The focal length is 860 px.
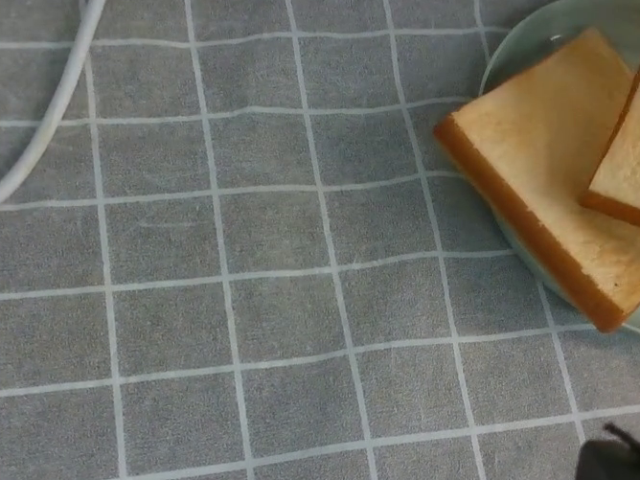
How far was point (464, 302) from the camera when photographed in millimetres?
385

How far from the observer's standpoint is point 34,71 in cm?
37.0

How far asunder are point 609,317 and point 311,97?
0.164 meters

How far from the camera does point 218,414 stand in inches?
13.15

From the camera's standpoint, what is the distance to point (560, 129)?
1.241 feet

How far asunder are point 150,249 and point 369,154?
11.3 cm

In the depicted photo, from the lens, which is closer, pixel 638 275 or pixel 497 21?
pixel 638 275

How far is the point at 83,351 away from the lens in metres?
0.329

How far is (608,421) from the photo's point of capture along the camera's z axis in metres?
0.382

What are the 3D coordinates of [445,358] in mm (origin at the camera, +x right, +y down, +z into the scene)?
(54, 51, 372)

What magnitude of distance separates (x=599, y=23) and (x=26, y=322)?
304 mm

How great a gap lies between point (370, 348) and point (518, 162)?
0.099 metres

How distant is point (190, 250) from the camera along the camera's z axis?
0.358 metres

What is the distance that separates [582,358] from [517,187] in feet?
0.295

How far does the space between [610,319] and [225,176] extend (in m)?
0.172

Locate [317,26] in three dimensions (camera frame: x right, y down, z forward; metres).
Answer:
(-0.001, -0.102, 0.422)

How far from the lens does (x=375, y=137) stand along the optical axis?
40.6 cm

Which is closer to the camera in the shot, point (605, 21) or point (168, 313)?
point (168, 313)

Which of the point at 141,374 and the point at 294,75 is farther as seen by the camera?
the point at 294,75

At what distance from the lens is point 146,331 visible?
0.339 metres

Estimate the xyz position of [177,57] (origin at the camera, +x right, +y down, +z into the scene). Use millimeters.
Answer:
(-64, -82, 393)
